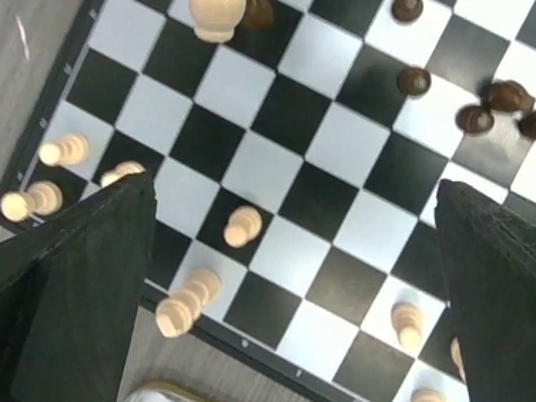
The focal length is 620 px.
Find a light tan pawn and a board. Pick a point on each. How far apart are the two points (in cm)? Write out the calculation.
Light tan pawn: at (37, 201), depth ≈ 31.2 cm
Board: at (267, 120), depth ≈ 30.8 cm
Difference across the image ≈ 12.4 cm
Depth difference = 31.2 - 30.8 = 0.4 cm
Straight-line distance = sqrt(difference across the image^2 + depth difference^2) = sqrt(12.4^2 + 0.4^2) = 12.4 cm
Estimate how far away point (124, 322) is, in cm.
12.7
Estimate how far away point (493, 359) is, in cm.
10.7
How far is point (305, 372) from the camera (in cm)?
31.2
